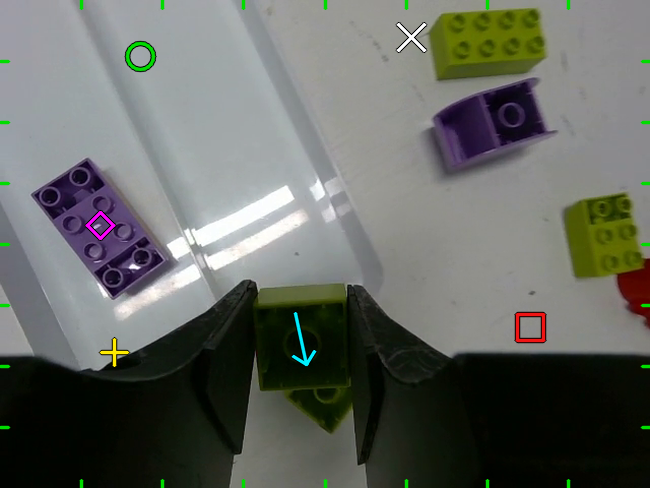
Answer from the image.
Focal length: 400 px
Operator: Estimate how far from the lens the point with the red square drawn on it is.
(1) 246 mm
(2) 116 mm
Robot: 1
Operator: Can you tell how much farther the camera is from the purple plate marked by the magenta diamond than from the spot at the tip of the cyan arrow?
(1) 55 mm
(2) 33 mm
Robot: 1
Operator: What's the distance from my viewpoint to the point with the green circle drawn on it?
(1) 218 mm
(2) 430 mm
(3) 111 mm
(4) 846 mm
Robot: 1
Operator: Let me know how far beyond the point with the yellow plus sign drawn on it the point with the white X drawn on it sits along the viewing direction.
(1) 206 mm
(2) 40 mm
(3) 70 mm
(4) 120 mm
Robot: 2
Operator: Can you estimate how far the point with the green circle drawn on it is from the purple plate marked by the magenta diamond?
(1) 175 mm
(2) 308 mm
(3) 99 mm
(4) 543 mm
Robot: 3
